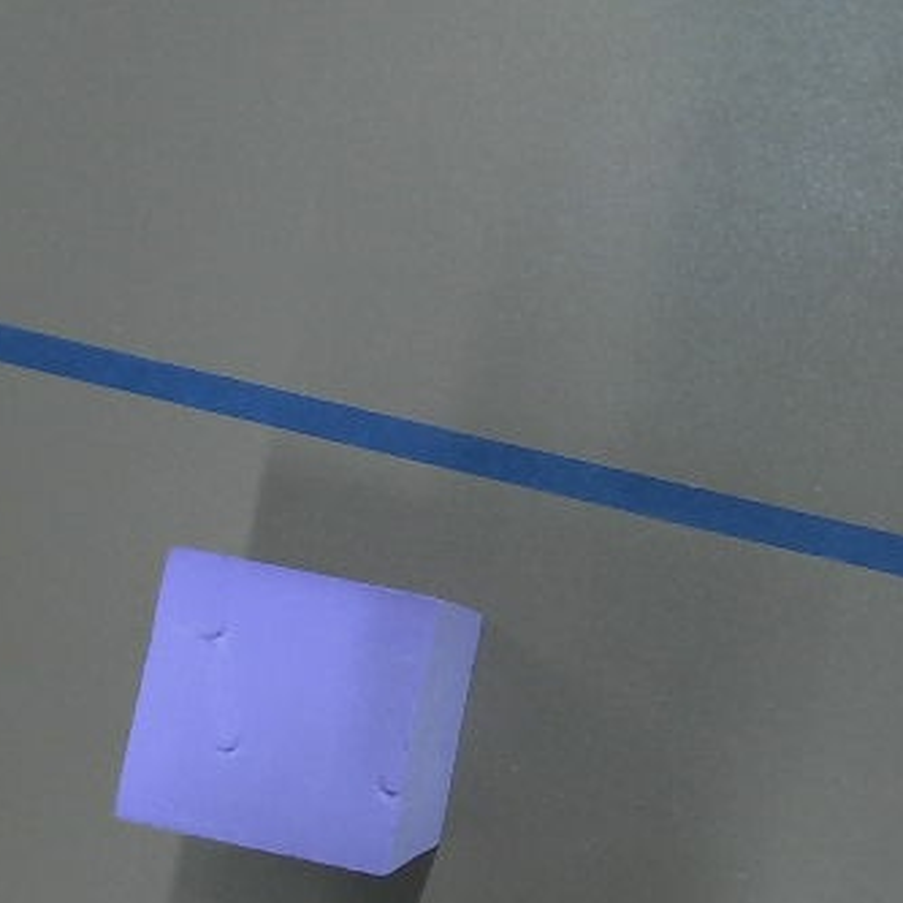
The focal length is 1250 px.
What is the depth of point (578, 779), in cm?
32.1
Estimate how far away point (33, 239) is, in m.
0.340
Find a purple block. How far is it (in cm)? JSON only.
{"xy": [302, 698], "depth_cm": 26.7}
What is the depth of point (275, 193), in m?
0.334
